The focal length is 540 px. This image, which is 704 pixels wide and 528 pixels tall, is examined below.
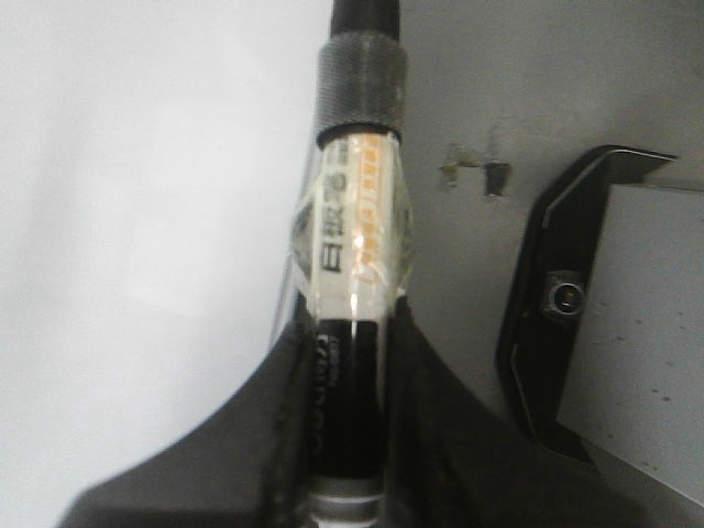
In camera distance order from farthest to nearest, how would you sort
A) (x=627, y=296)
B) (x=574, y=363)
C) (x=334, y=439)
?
1. (x=574, y=363)
2. (x=627, y=296)
3. (x=334, y=439)

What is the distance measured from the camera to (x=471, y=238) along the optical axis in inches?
39.96

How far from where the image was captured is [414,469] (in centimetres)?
8.3

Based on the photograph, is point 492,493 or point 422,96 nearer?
point 492,493

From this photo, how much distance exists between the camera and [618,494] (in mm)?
64

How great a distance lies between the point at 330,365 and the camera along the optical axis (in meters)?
0.109

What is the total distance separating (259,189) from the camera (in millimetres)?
338

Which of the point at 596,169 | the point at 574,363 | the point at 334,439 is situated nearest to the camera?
the point at 334,439

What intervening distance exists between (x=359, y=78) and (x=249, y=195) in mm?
226

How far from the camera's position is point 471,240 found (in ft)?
3.330

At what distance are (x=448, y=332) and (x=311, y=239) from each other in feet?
3.089

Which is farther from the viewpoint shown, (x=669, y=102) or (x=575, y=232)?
(x=669, y=102)

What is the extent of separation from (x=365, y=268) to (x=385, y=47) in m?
0.051

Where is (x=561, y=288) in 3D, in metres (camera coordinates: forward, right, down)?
(0.830, 0.319, 0.075)

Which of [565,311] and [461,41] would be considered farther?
[461,41]

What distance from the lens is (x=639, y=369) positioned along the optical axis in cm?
65.1

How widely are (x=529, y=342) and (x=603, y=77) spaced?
49.3cm

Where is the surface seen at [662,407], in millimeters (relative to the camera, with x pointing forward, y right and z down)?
(595, 339, 184)

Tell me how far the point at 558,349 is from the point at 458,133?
42.7cm

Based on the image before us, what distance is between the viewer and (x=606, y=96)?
97.3 cm

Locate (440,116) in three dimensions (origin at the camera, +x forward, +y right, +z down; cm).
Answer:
(102.5, 16.6, -23.4)

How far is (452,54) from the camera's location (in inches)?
40.22
